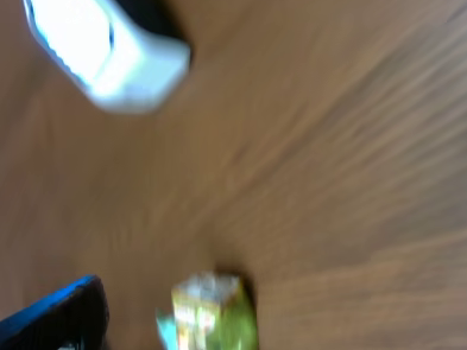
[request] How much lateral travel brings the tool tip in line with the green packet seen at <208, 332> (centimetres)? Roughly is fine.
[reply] Left: 7 centimetres.
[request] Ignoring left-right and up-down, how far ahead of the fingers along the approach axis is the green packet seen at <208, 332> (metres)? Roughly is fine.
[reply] Approx. 0.16 metres.
